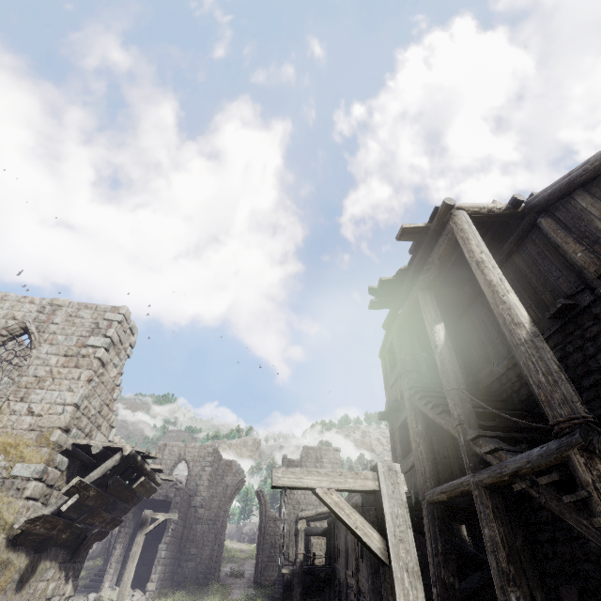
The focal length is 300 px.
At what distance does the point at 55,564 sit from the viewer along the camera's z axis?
9594 mm

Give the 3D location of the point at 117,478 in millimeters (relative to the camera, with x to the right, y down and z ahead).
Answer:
(-5950, 5797, 9789)

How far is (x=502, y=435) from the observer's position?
17.7ft

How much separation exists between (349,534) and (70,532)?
11049 mm

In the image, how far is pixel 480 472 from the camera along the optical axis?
17.4 feet

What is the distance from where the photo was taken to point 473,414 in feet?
20.2

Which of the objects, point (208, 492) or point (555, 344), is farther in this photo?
point (208, 492)

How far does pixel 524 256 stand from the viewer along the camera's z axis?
25.3ft

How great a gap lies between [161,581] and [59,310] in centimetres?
2224

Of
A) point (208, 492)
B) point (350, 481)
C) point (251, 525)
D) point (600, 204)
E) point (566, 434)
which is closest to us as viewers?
point (350, 481)

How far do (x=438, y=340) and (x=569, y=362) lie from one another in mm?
2504

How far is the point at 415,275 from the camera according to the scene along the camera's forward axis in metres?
8.92

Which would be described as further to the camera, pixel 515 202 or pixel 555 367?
pixel 515 202

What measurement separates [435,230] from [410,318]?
3.03 metres

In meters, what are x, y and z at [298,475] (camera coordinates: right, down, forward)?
(-0.03, 1.99, 3.41)

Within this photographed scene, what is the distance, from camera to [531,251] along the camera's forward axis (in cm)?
752

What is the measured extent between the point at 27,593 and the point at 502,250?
1644 cm

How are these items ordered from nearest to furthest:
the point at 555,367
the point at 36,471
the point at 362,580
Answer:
the point at 555,367
the point at 36,471
the point at 362,580

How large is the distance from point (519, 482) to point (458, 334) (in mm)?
6521

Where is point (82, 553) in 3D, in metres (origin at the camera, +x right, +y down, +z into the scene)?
(-7.93, 9.19, 10.91)

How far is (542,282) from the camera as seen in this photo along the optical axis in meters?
7.10

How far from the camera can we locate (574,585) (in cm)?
570
